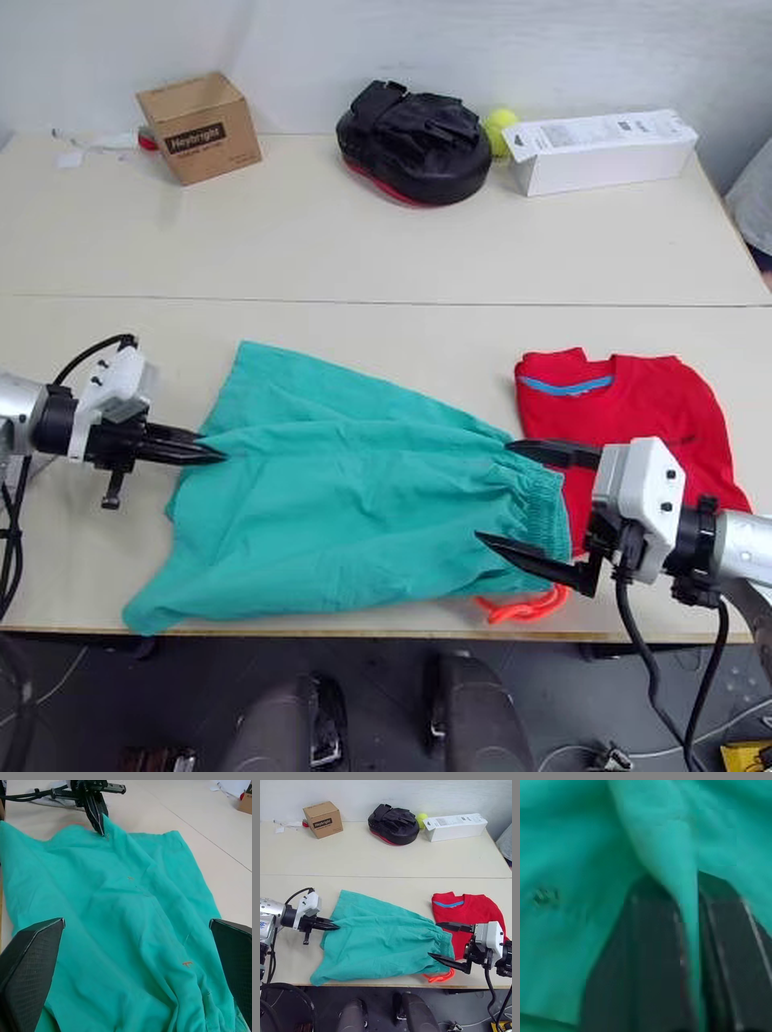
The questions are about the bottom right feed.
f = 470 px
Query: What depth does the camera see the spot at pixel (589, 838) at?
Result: 9.7 cm.
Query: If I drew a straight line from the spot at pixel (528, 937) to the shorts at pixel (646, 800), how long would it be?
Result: 3.5 cm.
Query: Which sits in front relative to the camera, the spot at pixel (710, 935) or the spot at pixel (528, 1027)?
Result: The spot at pixel (710, 935).
